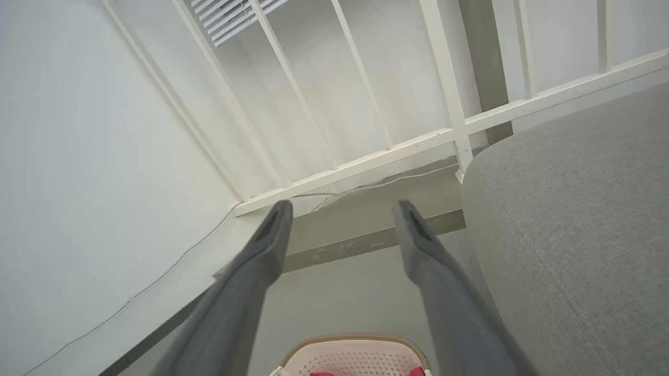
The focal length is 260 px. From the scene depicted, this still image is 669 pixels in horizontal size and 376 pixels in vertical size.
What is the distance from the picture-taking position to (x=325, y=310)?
2.373 feet

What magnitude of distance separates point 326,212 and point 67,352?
990 mm

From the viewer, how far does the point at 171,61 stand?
826mm

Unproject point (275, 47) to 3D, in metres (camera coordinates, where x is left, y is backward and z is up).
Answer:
(0.161, -0.701, 0.386)

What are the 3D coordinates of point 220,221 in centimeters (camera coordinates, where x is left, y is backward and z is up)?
(44.1, -99.5, -13.5)

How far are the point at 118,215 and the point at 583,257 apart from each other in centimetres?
109.8

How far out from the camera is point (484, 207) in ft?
1.246

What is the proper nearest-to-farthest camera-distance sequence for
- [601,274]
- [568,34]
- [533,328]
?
[601,274] < [533,328] < [568,34]

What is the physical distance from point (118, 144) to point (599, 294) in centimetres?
109.4

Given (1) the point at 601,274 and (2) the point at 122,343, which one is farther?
(2) the point at 122,343

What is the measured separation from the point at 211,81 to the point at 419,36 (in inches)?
29.00

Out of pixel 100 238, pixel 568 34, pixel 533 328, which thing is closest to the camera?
pixel 533 328

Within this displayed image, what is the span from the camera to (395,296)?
0.661 m

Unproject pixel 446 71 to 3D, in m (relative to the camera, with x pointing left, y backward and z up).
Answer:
(-0.304, -0.680, 0.311)

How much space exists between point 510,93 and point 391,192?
1.707ft

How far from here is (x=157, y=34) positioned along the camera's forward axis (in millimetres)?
796

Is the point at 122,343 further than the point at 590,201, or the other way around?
the point at 122,343

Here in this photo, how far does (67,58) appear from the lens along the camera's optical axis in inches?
27.36

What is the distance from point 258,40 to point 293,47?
5.05 inches

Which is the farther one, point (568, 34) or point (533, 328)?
point (568, 34)

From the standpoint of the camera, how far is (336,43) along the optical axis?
899mm

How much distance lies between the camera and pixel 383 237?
803 millimetres

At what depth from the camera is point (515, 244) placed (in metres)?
0.295
